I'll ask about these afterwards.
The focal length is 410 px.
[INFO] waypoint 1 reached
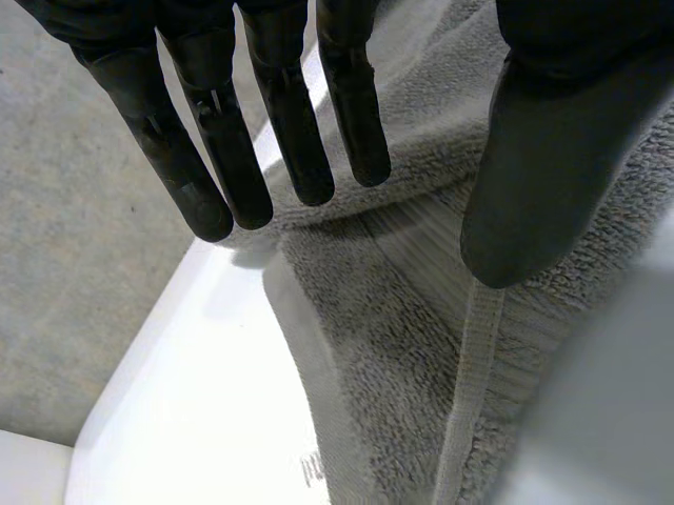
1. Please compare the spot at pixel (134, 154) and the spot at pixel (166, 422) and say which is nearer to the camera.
spot at pixel (166, 422)
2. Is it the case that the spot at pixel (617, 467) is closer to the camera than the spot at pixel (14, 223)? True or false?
true
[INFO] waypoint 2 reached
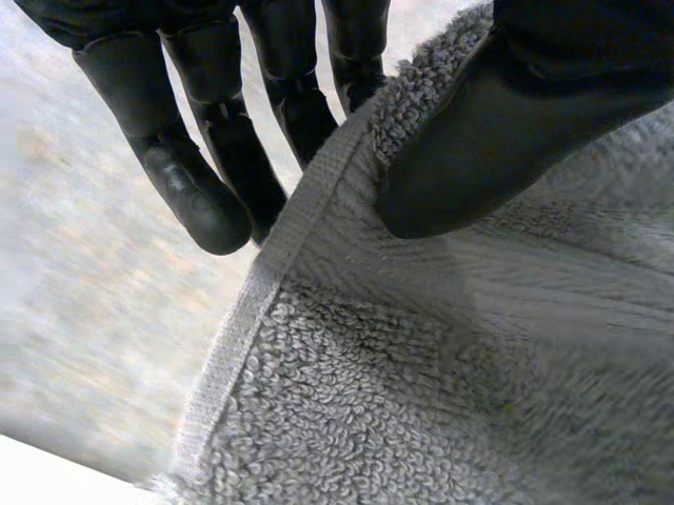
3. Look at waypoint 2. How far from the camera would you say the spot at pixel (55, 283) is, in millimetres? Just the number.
513
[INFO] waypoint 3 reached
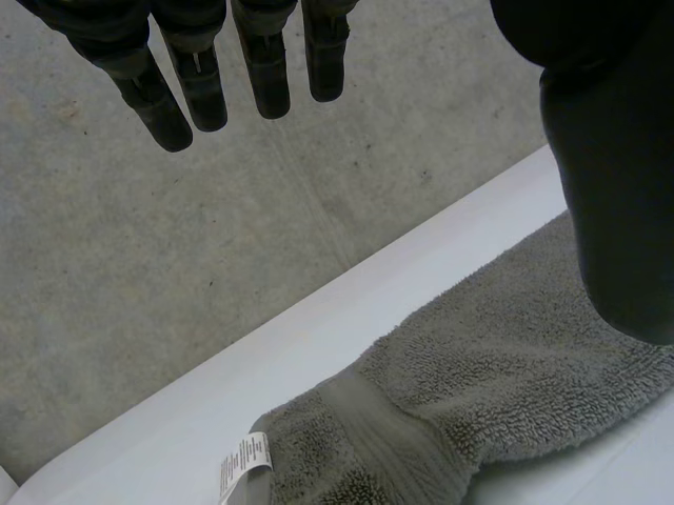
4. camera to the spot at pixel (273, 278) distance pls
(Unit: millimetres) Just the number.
672
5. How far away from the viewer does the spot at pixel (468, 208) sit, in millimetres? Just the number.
697
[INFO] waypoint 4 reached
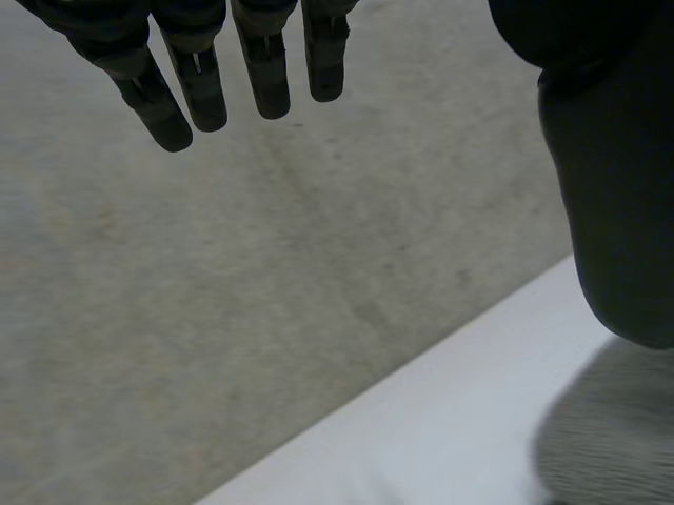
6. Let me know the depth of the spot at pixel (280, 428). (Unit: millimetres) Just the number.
610
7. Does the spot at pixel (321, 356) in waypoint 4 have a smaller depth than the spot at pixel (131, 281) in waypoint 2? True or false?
false
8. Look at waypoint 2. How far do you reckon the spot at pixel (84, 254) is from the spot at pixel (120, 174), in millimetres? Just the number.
111
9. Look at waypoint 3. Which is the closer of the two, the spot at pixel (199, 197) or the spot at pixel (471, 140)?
spot at pixel (199, 197)
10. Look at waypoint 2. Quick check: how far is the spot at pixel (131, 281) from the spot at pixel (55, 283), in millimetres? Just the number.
86
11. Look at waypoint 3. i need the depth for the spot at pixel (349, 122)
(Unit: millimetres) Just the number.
704
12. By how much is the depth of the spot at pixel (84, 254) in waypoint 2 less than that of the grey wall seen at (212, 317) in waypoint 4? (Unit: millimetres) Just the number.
82
